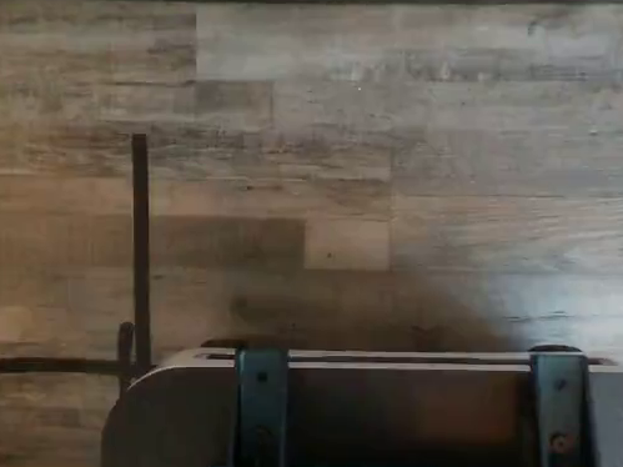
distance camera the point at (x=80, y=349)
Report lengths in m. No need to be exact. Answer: ~0.97 m
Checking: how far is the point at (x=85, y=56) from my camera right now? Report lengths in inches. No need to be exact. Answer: ~38 in
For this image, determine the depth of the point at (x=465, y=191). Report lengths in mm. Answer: ~937 mm
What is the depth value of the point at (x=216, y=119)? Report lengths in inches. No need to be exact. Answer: ~38 in
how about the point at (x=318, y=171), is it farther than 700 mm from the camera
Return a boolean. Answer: true
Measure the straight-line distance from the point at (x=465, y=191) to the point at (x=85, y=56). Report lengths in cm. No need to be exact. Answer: ~51 cm
